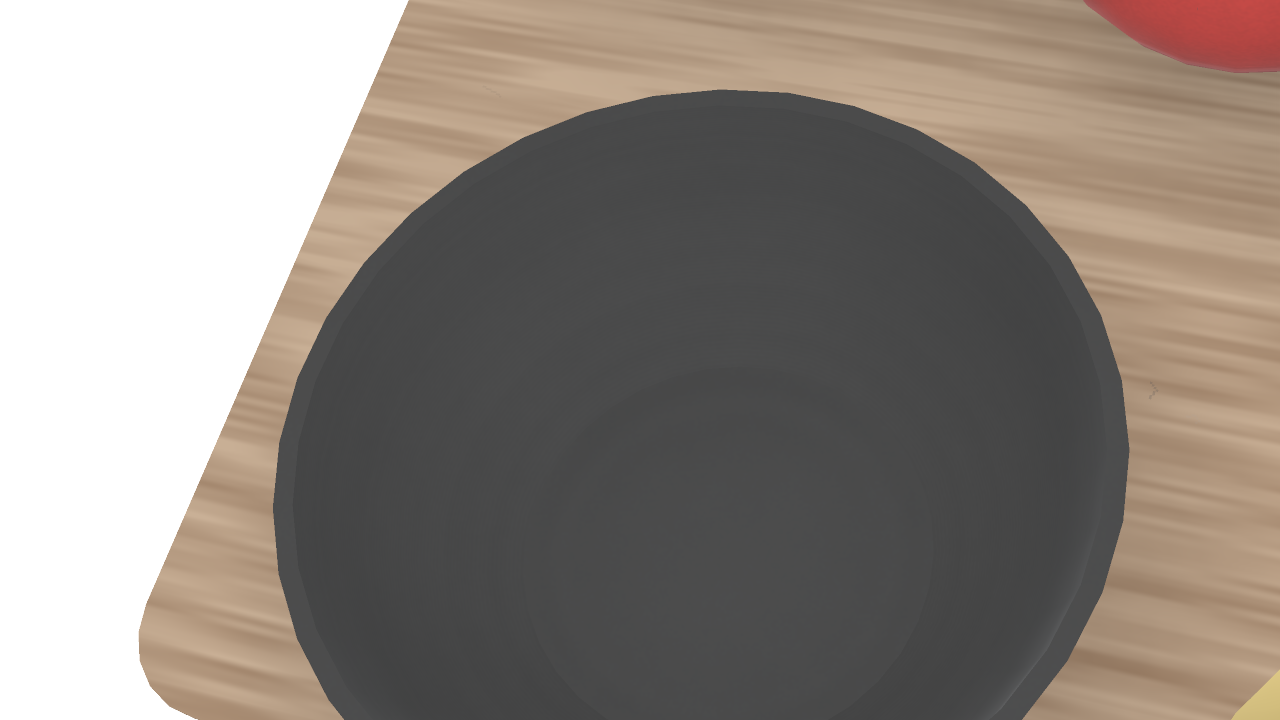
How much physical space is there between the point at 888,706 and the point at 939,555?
0.027 metres

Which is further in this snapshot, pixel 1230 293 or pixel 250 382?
pixel 250 382

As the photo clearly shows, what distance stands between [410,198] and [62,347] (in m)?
0.984

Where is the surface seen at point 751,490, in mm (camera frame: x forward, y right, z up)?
(341, 18, -21)

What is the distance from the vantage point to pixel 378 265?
0.328m

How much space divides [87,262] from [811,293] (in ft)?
3.506

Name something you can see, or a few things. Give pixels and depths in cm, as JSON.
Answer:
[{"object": "bowl", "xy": [704, 433], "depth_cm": 34.8}]

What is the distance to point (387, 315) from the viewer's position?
331 millimetres

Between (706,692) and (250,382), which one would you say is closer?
(706,692)

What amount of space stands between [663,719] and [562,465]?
0.047m

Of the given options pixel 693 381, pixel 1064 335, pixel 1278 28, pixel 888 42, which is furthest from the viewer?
pixel 888 42

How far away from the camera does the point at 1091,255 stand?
35.5 centimetres

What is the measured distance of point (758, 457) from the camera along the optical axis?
34.4 centimetres

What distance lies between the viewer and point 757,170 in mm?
338

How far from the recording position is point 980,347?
1.076ft

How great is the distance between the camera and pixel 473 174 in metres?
0.333

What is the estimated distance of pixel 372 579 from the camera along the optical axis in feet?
1.057

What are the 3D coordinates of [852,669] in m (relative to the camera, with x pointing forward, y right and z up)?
(0.324, 0.032, -0.047)
